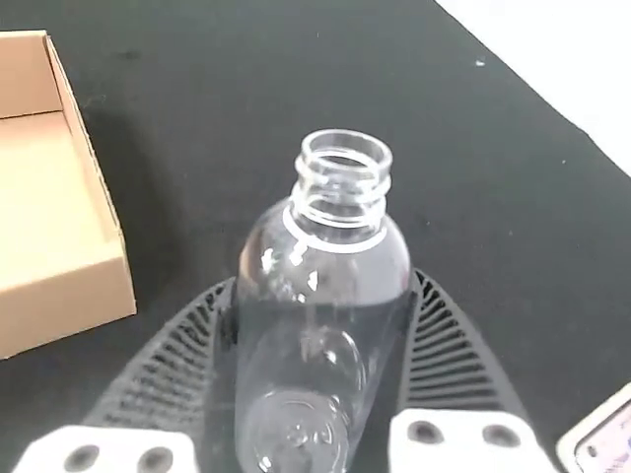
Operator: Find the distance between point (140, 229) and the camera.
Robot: 9.1 inches
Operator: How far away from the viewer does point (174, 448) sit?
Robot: 3.0 inches
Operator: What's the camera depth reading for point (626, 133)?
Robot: 14.6 inches
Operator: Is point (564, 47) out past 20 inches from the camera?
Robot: Nope
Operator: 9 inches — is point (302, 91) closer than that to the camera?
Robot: Nope
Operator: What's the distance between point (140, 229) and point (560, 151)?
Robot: 12.0 inches
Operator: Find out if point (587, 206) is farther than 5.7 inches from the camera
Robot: Yep
